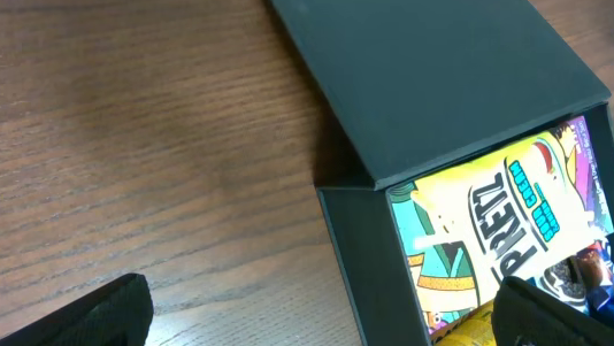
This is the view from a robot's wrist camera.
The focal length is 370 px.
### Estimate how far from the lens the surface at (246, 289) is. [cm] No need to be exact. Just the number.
24

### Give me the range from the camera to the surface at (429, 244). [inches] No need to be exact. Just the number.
8

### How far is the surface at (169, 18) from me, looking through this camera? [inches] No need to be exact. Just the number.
9

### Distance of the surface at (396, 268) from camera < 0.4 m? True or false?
True

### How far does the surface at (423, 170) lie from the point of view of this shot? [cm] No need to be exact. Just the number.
19

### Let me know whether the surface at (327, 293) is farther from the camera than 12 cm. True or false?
True

